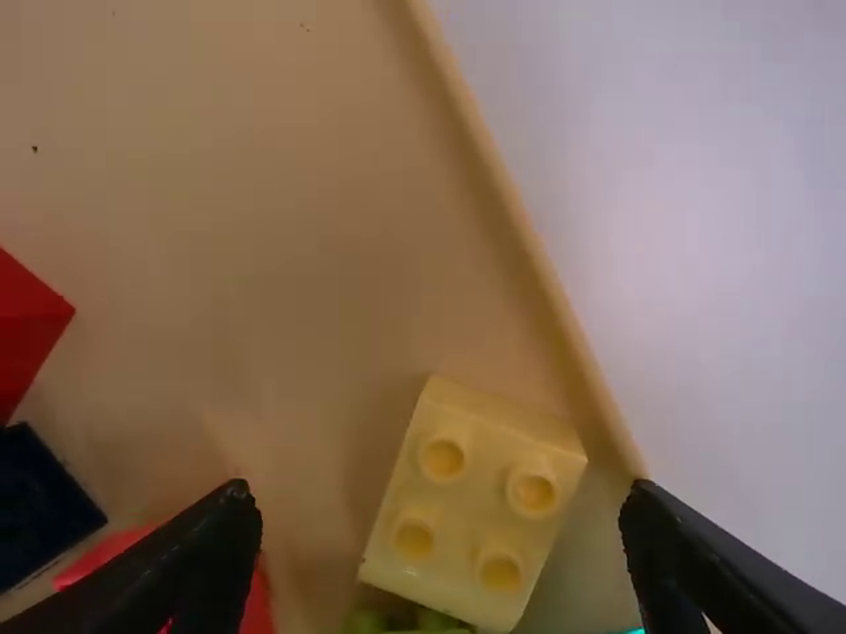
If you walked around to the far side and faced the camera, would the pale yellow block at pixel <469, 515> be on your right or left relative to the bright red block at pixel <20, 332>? Left
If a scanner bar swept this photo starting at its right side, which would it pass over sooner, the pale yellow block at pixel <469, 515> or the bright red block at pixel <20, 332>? The pale yellow block
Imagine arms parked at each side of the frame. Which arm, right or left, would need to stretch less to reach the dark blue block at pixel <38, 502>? Left
